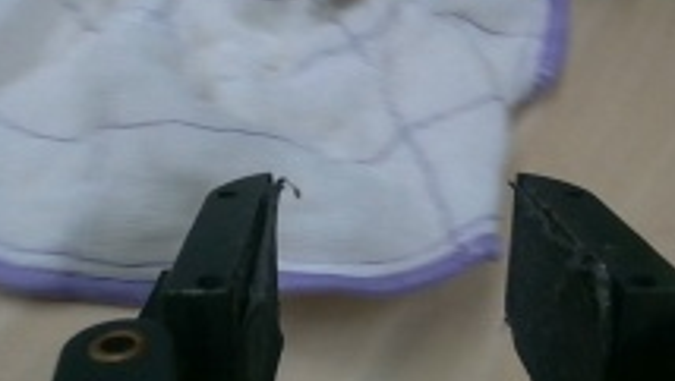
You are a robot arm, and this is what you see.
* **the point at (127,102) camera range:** 0.200 m
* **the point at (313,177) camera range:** 0.174 m
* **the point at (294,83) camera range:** 0.205 m
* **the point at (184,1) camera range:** 0.226 m
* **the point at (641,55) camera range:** 0.224 m
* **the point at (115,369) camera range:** 0.065 m
